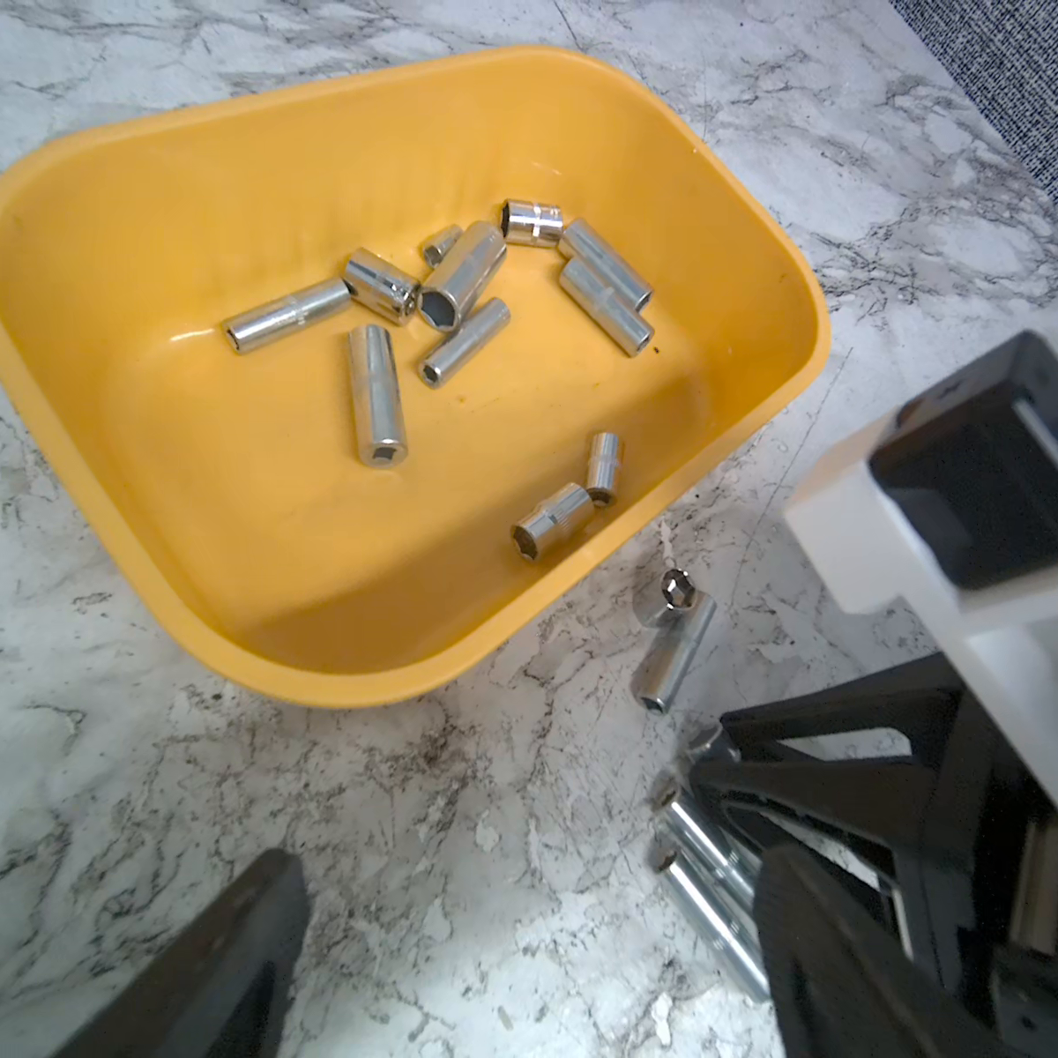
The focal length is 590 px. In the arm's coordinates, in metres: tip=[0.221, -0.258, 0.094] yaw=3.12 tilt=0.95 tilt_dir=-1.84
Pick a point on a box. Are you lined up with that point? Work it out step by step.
Box: at (239, 477)
Spot straight below the gripper: (430, 857)
Offset right in the picture ≈ -0.067 m
Offset up in the picture ≈ 0.102 m
Picture right, in the arm's axes = (cos(yaw), sin(yaw)) = (cos(3.12), sin(3.12)) = (-1.000, 0.022)
Picture up, in the arm's axes = (-sin(yaw), cos(yaw)) = (-0.022, -1.000)
Move = offset right × picture right + offset up × picture up = -0.067 × (-1.000, 0.022) + 0.102 × (-0.022, -1.000) = (0.065, -0.103) m
Goal = tip + move = (0.221, -0.258) + (0.065, -0.103) = (0.286, -0.361) m
Length of the move = √(0.065² + (-0.103)²) = 0.122 m
Lined up (within 0.02 m)? 0.122 ≥ 0.02, so no
